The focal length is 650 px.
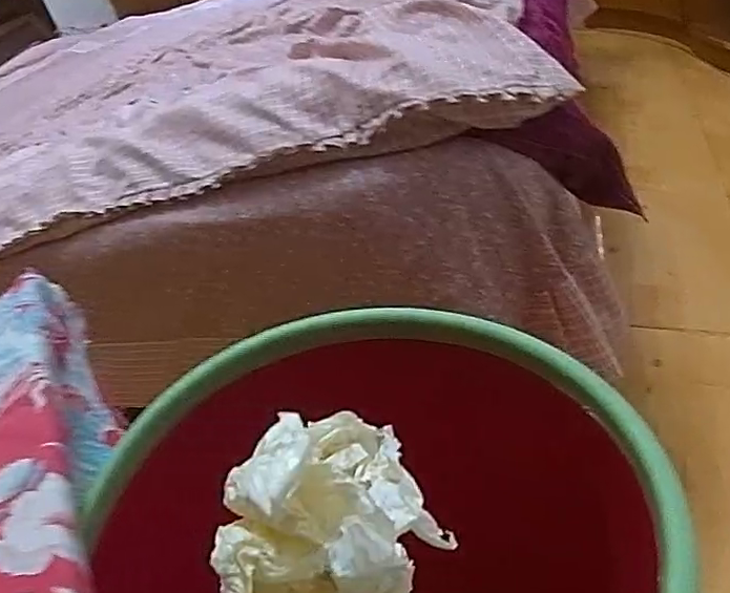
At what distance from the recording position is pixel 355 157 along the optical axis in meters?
0.638

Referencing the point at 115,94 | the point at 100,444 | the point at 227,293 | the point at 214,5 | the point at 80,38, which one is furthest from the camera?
the point at 80,38

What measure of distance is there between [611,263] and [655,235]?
14.7 cm

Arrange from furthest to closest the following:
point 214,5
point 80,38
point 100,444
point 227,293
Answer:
point 80,38 → point 214,5 → point 227,293 → point 100,444

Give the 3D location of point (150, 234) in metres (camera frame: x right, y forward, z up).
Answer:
(-0.243, 0.719, 0.079)

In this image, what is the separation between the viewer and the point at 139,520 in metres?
0.265

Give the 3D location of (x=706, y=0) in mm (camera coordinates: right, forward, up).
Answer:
(1261, 1977, 1175)

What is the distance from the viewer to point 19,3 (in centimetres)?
248.2

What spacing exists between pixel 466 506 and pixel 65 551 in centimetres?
20.7

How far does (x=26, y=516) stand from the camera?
0.212 meters

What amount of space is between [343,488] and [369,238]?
0.537 metres

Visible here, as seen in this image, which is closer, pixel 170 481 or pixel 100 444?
pixel 170 481

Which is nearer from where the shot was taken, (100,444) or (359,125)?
(100,444)

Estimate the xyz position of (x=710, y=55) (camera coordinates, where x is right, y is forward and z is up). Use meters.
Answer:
(1.231, 1.970, 0.937)

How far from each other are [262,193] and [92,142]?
1.093 ft

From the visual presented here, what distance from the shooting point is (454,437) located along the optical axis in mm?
296

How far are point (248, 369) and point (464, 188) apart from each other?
0.380 metres

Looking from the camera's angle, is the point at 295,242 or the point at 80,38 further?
the point at 80,38

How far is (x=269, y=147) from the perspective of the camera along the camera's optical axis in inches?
26.11

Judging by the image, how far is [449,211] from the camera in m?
0.617

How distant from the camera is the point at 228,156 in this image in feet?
2.263

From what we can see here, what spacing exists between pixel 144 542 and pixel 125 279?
0.540 m

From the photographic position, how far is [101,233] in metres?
0.751
